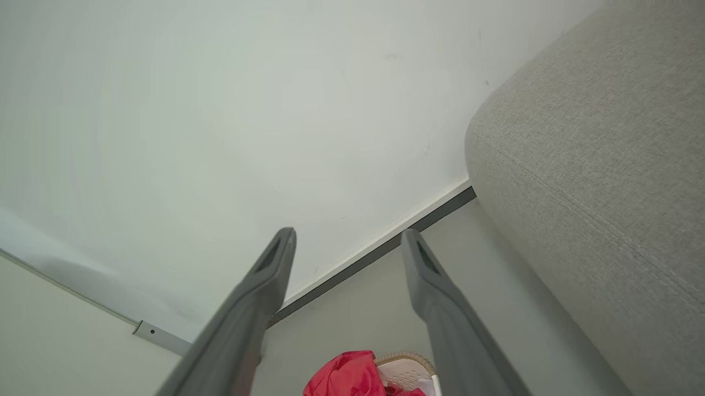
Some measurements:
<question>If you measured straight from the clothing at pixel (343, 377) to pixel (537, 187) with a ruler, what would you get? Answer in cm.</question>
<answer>42.1 cm.</answer>
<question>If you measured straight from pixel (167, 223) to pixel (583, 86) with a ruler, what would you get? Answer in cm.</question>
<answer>92.8 cm.</answer>
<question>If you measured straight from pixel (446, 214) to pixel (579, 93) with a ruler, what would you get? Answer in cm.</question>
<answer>55.2 cm.</answer>
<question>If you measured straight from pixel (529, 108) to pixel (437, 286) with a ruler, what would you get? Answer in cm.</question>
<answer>32.5 cm.</answer>
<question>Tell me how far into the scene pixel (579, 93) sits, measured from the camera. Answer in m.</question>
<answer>0.254 m.</answer>
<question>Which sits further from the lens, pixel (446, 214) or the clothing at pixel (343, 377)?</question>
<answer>Pixel (446, 214).</answer>
